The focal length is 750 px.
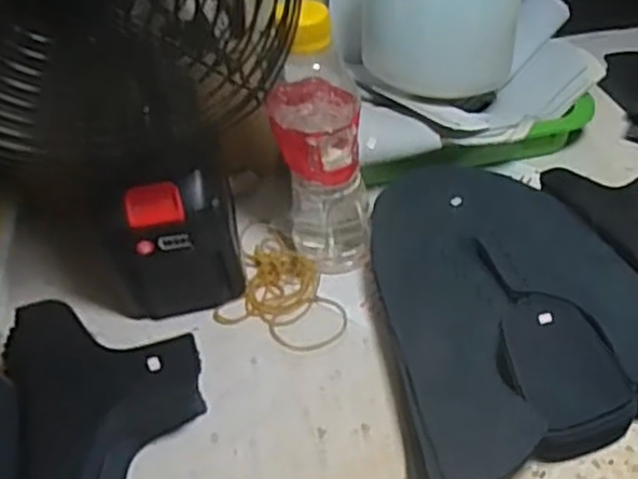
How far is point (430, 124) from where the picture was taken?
0.56 m

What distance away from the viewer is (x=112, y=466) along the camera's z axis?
439mm

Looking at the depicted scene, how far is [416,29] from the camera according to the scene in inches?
22.85

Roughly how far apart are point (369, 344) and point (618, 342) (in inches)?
6.45

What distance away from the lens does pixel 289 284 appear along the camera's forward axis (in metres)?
0.55

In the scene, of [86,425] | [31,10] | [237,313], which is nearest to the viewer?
[31,10]

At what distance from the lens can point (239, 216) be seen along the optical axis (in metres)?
0.60

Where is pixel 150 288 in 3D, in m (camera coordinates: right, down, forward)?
(-0.100, 0.031, 0.508)

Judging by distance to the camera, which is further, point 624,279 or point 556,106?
point 556,106

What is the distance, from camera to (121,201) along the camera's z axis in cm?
48.0

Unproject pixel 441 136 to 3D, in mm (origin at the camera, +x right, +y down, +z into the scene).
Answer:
(93, -78, 560)

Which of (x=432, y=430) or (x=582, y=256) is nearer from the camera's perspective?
(x=432, y=430)

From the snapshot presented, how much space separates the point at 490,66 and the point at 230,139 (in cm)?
21.3

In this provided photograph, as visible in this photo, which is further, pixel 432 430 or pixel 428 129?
pixel 428 129

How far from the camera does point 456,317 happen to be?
458 mm

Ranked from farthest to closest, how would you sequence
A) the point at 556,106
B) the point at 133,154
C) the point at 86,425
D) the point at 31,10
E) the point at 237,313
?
1. the point at 556,106
2. the point at 237,313
3. the point at 133,154
4. the point at 86,425
5. the point at 31,10

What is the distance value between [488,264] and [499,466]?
5.74 inches

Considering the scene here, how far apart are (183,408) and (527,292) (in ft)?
0.71

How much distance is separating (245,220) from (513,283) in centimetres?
22.4

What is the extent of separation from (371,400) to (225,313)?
125 millimetres

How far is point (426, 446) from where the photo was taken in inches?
15.96

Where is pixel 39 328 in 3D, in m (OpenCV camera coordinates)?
(-0.154, 0.052, 0.482)

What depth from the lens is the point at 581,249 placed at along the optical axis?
482 mm
